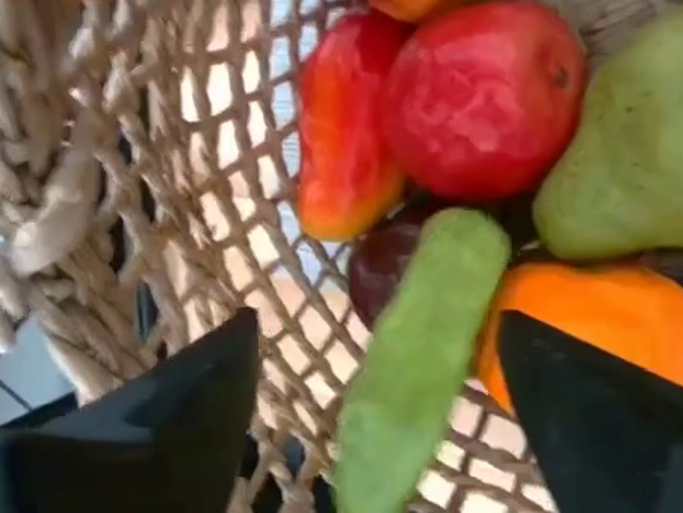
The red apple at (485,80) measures 7.2 centimeters across.
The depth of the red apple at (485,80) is 17.1 centimeters.
